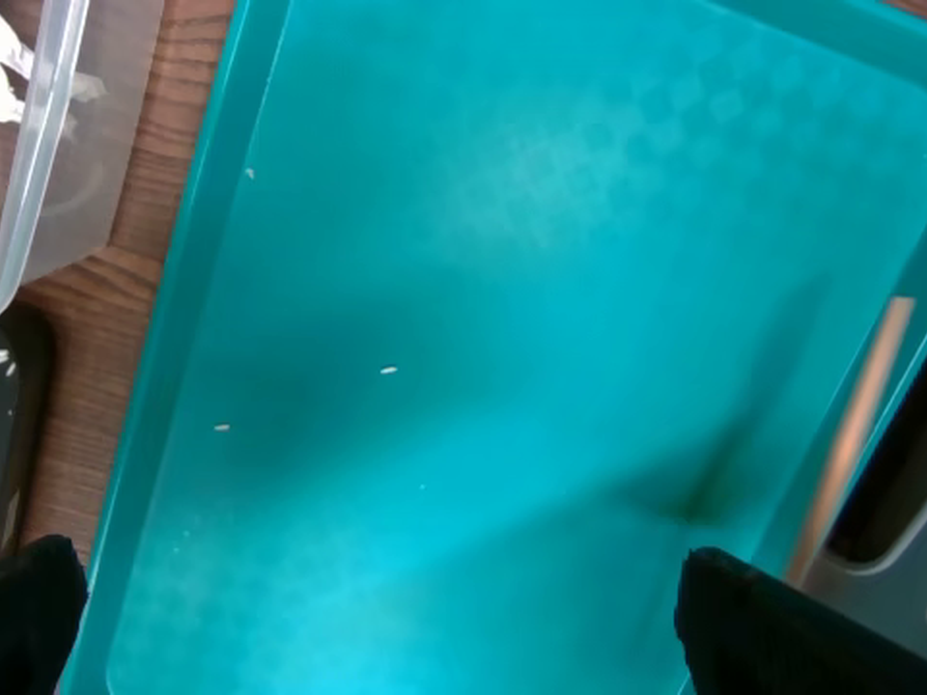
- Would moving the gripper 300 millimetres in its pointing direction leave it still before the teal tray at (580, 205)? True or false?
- false
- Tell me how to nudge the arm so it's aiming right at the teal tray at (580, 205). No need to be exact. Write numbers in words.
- eighty millimetres to the right, then thirteen millimetres up
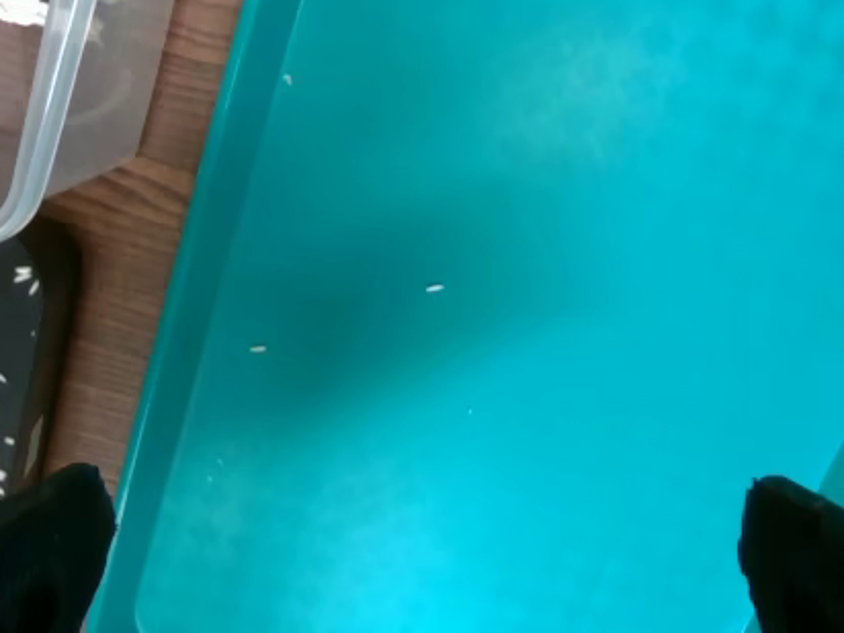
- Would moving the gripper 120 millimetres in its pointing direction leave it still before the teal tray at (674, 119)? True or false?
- true
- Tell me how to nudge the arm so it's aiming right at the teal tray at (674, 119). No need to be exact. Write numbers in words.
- ninety-four millimetres to the right, then eleven millimetres up
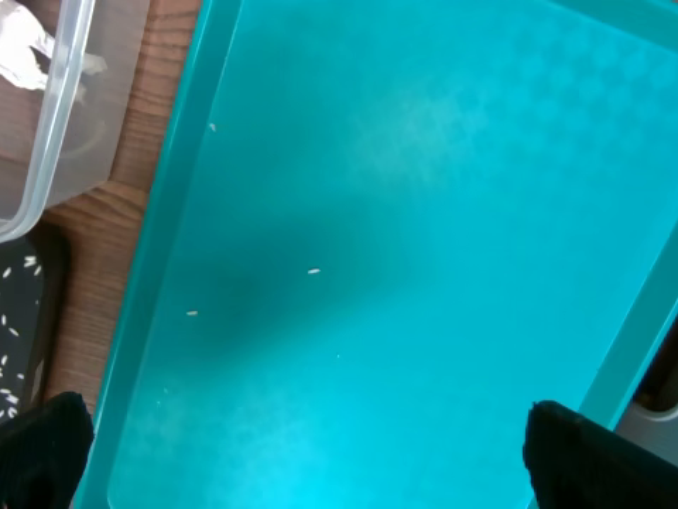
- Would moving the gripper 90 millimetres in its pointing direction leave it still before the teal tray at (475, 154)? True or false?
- true
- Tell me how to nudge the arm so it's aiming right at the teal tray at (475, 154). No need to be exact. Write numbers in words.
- ninety-two millimetres to the right, then eleven millimetres up
